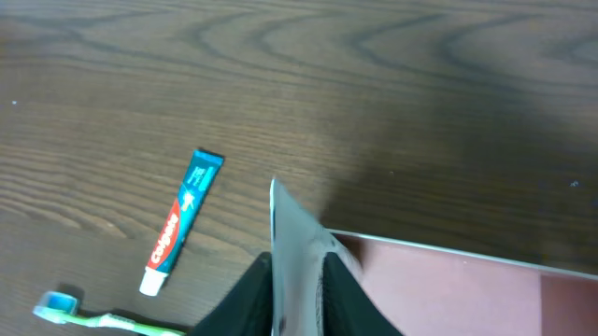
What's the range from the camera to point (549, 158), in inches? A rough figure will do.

Roughly 10 inches.

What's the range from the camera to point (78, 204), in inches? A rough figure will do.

Roughly 13 inches.

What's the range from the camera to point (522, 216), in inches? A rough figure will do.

Roughly 10 inches.

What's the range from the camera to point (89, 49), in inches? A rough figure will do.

Roughly 16 inches.

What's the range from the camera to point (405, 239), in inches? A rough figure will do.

Roughly 11 inches.

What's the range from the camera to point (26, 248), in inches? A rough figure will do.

Roughly 13 inches.

